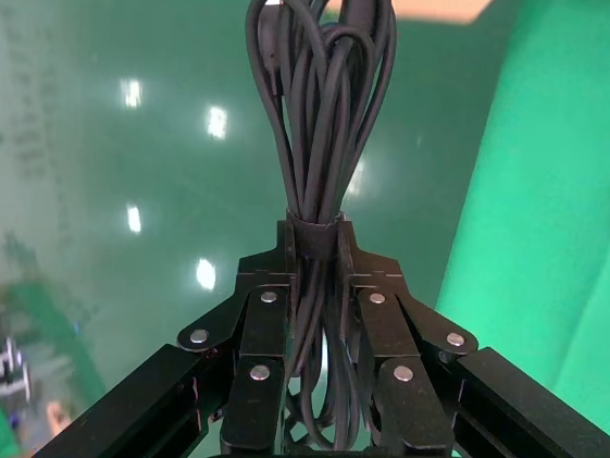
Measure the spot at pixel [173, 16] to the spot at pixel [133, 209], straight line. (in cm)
39.8 cm
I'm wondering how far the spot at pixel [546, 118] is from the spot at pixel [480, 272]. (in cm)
14.4 cm
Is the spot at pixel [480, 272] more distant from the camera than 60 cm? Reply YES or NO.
NO
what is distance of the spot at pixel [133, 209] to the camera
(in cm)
92.7 cm
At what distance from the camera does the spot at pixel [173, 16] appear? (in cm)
67.4 cm
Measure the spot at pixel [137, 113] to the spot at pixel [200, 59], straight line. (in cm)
22.3 cm
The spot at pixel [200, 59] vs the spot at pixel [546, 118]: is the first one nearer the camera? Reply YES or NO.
NO
